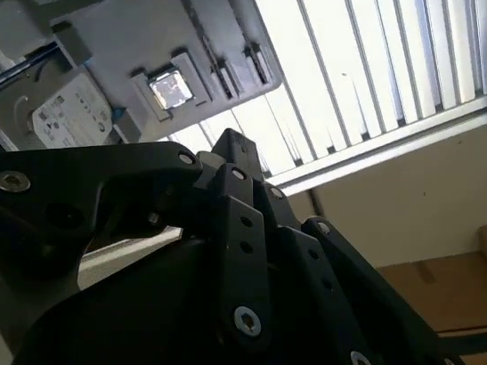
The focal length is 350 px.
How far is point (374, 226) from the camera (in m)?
1.44
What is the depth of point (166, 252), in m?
0.08
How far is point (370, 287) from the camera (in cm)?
9.4
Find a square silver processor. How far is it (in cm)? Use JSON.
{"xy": [172, 91], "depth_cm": 34.7}
